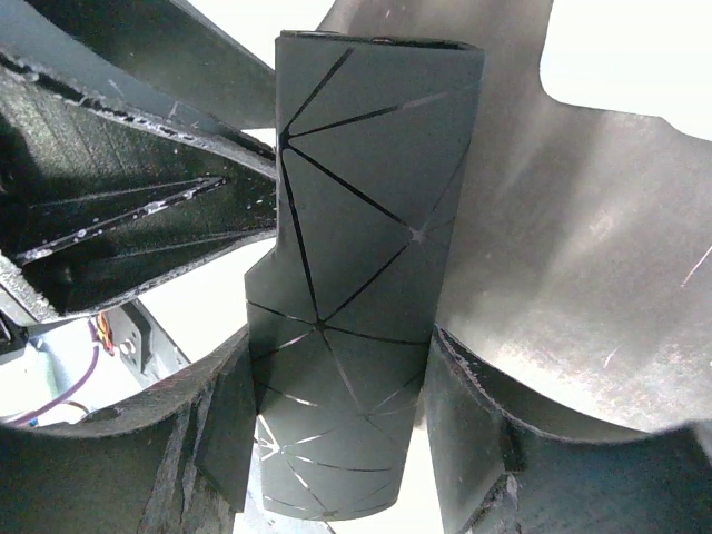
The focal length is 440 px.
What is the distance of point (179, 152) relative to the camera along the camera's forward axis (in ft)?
0.330

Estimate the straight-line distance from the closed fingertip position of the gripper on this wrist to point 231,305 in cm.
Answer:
13.4

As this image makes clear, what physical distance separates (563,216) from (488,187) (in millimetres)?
23

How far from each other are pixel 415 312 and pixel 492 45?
0.247ft

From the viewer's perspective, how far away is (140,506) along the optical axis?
0.061 metres

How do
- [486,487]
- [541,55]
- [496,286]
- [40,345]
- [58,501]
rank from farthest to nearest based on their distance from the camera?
[40,345], [496,286], [541,55], [486,487], [58,501]

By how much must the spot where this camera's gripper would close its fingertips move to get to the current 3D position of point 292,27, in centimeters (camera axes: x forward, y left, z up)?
(1.0, 2.0, 10.9)

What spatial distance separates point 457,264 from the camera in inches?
5.90

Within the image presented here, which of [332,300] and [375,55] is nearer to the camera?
[375,55]

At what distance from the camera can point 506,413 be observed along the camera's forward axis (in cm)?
7.6

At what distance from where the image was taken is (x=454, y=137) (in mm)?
99

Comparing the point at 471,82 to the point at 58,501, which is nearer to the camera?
the point at 58,501

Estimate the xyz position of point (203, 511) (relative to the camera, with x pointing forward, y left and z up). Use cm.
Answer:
(8.2, 2.9, -4.6)

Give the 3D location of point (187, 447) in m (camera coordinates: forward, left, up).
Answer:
(0.074, 0.029, -0.030)

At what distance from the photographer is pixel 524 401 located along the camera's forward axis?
8.4 centimetres

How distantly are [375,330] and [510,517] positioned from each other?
6.0 cm

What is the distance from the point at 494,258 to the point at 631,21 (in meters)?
0.070

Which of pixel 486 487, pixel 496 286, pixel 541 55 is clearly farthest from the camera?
pixel 496 286

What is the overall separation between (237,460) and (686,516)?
9.5 centimetres

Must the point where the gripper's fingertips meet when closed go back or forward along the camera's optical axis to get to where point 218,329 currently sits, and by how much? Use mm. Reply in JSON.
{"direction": "forward", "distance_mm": 138}

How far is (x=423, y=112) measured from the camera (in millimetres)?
96

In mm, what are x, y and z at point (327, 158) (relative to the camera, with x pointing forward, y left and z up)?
(100, 6, 26)

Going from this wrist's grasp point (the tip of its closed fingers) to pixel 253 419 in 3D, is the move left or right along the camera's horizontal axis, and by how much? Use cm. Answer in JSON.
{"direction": "left", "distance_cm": 2.6}

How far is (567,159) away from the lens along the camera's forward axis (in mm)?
116

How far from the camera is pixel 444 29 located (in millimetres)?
124

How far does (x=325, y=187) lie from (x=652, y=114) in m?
0.078
